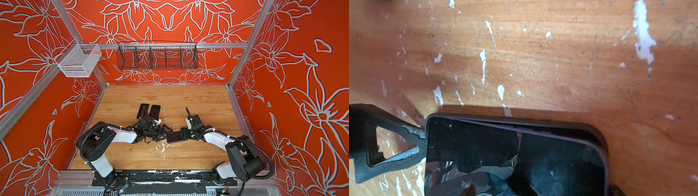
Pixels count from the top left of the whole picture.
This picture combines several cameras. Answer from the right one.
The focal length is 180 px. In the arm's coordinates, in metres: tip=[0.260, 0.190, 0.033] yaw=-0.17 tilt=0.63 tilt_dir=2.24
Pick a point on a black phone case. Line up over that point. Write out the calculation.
Black phone case: pixel (540, 123)
Spot straight below the gripper: (544, 190)
Offset right in the picture ≈ -0.007 m
Offset up in the picture ≈ 0.032 m
Picture right, in the arm's axes = (cos(yaw), sin(yaw)) = (cos(-0.17), sin(-0.17)) = (0.986, -0.169)
Picture up, in the arm's axes = (-sin(yaw), cos(yaw)) = (0.169, 0.986)
Move = offset right × picture right + offset up × picture up = -0.007 × (0.986, -0.169) + 0.032 × (0.169, 0.986) = (-0.001, 0.033) m
Goal = tip + move = (0.260, 0.190) + (-0.001, 0.033) = (0.259, 0.223) m
Length of the move = √((-0.001)² + 0.033²) = 0.033 m
Already lined up (within 0.02 m)? 0.033 ≥ 0.02, so no
